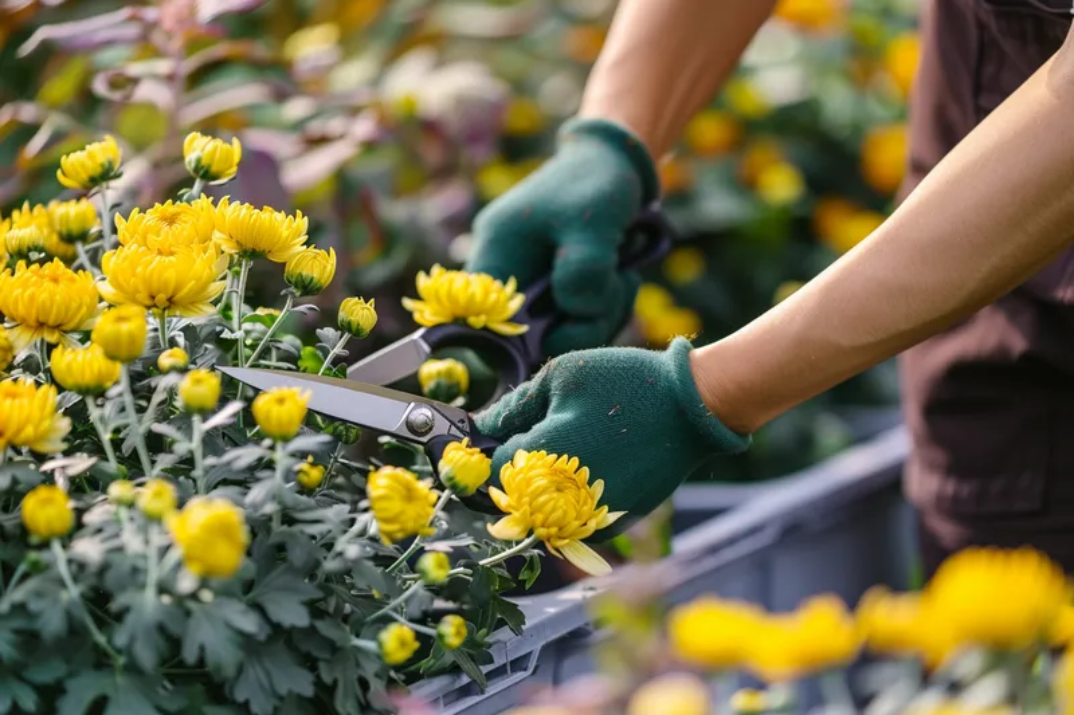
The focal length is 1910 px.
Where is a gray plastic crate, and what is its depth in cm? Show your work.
Location: (726, 560)
Edge pixels: (420, 696), (900, 491)
Span in the image = sqrt((900 - 420)^2 + (696 - 491)^2) = 522 px
True span ≈ 48.1 cm
Distance = focal length * true span / span in the image = 1910 * 48.1 / 522 = 176.0 cm
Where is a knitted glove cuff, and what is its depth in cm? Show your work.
Location: (698, 404)
Edge pixels: (667, 348), (730, 454)
Span in the image = sqrt((730 - 667)^2 + (454 - 348)^2) = 123 px
True span ≈ 7.7 cm
Distance = focal length * true span / span in the image = 1910 * 7.7 / 123 = 119.6 cm
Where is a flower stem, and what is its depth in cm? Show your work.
Location: (81, 604)
Edge pixels: (51, 542), (114, 664)
Span in the image = sqrt((114 - 51)^2 + (664 - 542)^2) = 137 px
True span ≈ 7.1 cm
Distance = focal length * true span / span in the image = 1910 * 7.1 / 137 = 99.0 cm
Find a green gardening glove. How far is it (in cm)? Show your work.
Location: (615, 421)
Edge pixels: (475, 416), (747, 437)
Span in the image = sqrt((747 - 475)^2 + (437 - 416)^2) = 273 px
True span ≈ 17.1 cm
Distance = focal length * true span / span in the image = 1910 * 17.1 / 273 = 119.6 cm
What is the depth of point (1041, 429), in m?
1.48
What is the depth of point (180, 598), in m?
1.00
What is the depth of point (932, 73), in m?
1.53
